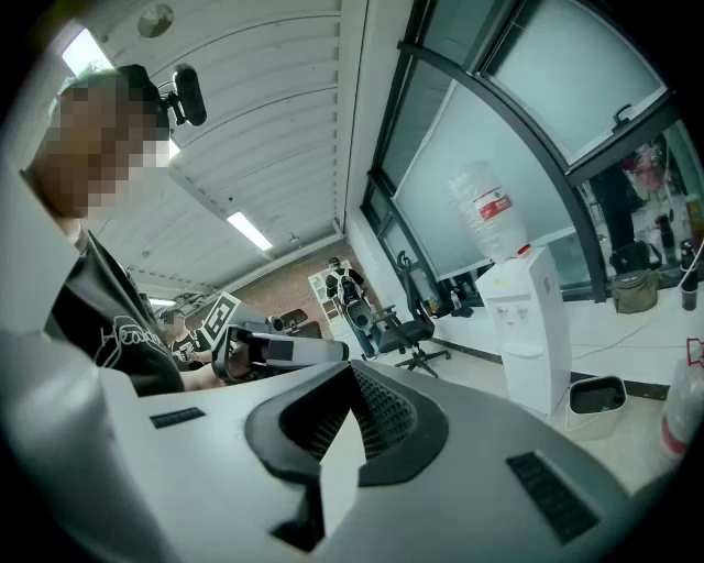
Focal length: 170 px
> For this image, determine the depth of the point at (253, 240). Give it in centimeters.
about 238.8 cm
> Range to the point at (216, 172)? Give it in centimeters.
about 134.1 cm
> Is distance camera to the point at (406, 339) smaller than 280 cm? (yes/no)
yes
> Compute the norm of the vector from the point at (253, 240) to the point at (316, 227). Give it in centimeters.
about 157.0 cm
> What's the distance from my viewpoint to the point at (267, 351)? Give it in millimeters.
about 138 mm
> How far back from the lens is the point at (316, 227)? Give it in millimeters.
about 3646 mm
